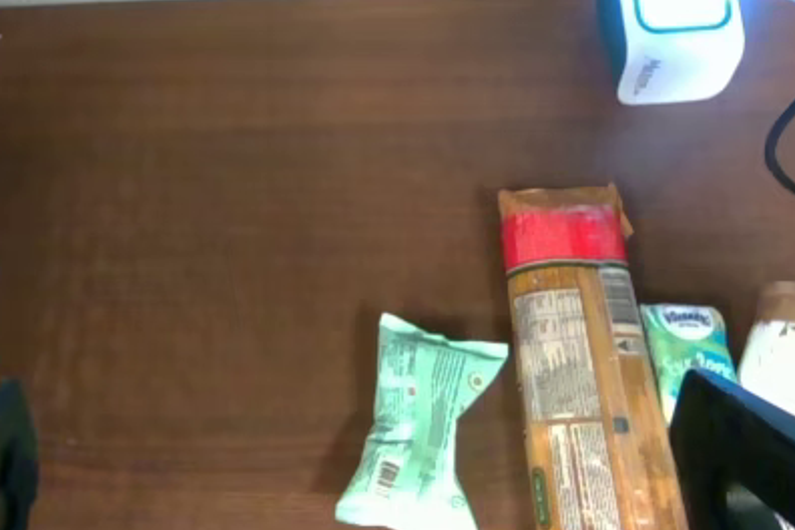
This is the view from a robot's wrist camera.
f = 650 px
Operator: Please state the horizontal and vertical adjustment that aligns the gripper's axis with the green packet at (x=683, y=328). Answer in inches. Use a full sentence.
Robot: The gripper should go 8.4 in to the right and 7.9 in down.
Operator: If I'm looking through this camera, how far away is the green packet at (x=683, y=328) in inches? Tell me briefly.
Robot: The depth is 16.7 in.
